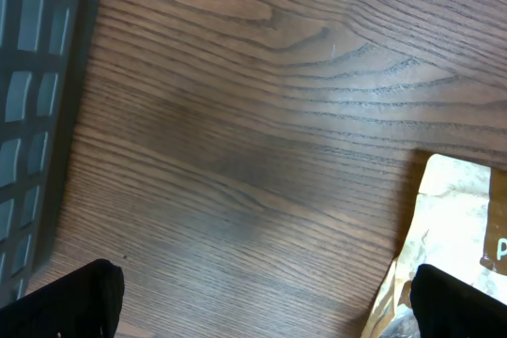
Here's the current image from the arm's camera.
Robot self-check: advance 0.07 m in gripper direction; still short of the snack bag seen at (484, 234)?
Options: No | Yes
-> Yes
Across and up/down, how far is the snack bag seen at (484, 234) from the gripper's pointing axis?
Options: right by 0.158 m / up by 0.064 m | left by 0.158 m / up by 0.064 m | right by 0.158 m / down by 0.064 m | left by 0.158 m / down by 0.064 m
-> right by 0.158 m / down by 0.064 m
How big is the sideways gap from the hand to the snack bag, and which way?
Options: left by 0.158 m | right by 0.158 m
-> right by 0.158 m
